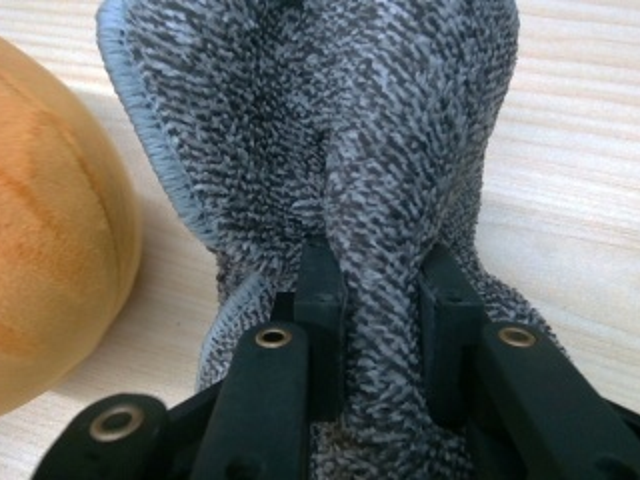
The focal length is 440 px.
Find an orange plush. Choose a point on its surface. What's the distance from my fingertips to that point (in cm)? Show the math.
Where the fingertips would meet: pixel (365, 265), depth ≈ 11.2 cm
Orange plush: pixel (25, 219), depth ≈ 11.0 cm
Forward = object depth − fingertip depth = 11.0 − 11.2 = -0.2 cm
Right of the fingertips ≈ -8.7 cm
Down from the fingertips ≈ -1.2 cm
Total distance = √(forward² + right² + down²) = √((-0.2)² + (-8.7)² + (-1.2)²) = 8.8 cm
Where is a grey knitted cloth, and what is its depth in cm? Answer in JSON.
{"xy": [313, 105], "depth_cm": 8.7}
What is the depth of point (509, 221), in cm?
16.4
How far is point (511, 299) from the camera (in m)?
0.093
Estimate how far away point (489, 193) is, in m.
0.168
